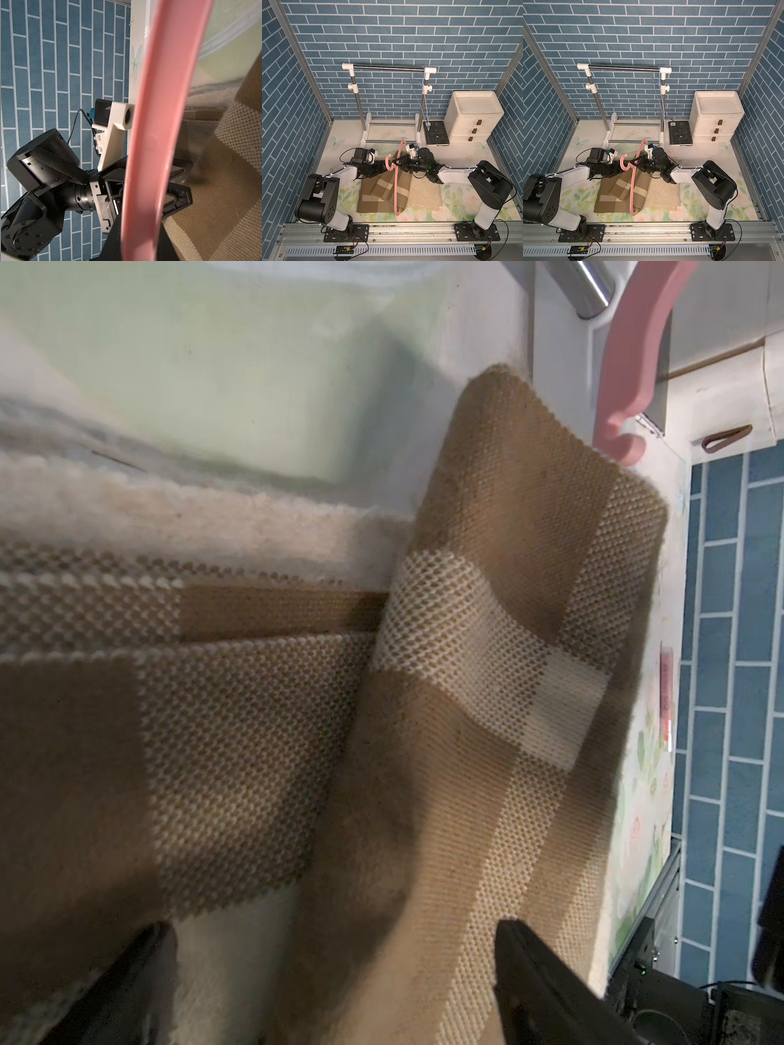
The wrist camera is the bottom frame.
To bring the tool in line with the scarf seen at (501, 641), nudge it right.
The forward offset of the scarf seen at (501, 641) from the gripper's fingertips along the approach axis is 4.9 centimeters.
